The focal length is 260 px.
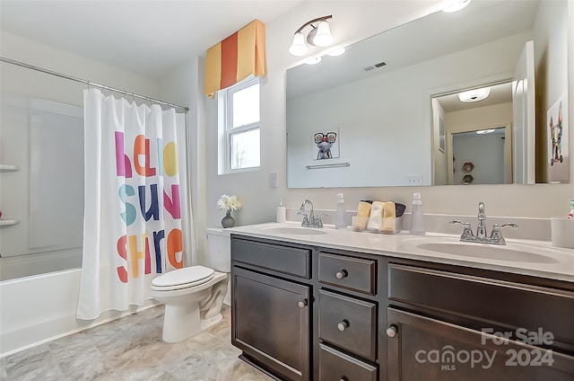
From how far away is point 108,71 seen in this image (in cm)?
289

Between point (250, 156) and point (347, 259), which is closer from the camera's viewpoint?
point (347, 259)

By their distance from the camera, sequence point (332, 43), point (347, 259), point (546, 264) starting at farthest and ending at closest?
point (332, 43)
point (347, 259)
point (546, 264)

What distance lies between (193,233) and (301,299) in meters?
1.82

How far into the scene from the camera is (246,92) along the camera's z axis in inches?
100

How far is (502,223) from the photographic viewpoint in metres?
1.20

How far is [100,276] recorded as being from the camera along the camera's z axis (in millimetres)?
2117

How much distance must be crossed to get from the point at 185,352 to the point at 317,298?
1.12 m

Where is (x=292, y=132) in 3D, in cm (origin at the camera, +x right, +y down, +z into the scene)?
(4, -44, 199)

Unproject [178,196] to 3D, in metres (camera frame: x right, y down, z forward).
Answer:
(-1.08, 0.06, 2.57)

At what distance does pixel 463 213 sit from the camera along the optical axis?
131cm

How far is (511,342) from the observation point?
755 mm

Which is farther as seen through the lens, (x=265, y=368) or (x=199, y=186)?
(x=199, y=186)

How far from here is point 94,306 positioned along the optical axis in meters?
2.02

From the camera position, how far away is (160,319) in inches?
87.3

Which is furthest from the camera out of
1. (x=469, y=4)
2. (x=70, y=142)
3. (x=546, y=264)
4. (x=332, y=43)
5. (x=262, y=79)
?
(x=70, y=142)

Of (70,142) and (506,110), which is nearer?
(506,110)

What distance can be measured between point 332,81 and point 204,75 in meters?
1.57

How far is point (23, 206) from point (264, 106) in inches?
93.5

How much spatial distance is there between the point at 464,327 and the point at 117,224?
2.39 metres

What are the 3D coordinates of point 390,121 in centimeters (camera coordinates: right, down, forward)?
(63, -42, 157)

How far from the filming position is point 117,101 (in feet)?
7.30

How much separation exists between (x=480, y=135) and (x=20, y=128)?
3552 millimetres
